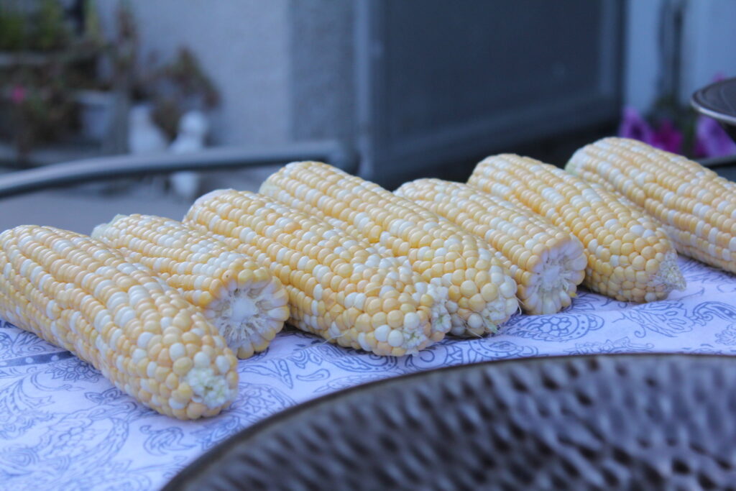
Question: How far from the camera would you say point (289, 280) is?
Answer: About 68.8 centimetres.

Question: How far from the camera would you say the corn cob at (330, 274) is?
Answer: About 67.5 centimetres.

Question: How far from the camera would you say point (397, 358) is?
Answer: About 67.4 centimetres.

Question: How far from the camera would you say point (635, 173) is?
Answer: About 82.3 centimetres.

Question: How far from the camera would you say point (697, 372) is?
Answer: About 55.4 centimetres.

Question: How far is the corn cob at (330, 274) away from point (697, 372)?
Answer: Just about 20.5 centimetres.

